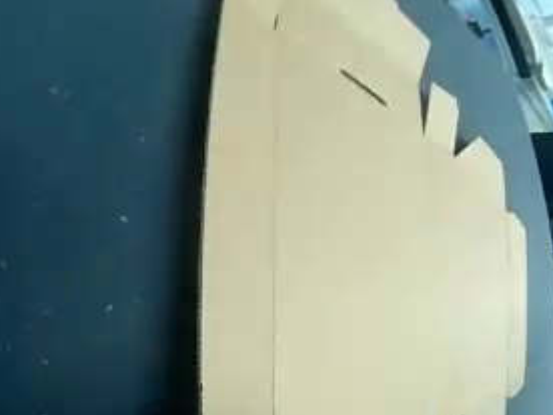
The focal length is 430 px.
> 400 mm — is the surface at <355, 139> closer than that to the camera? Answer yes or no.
Yes
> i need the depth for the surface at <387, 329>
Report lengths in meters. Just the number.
0.203
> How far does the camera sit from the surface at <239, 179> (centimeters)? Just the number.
15.4
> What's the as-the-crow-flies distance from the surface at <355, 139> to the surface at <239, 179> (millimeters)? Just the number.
90
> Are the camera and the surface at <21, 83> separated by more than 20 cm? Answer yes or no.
No
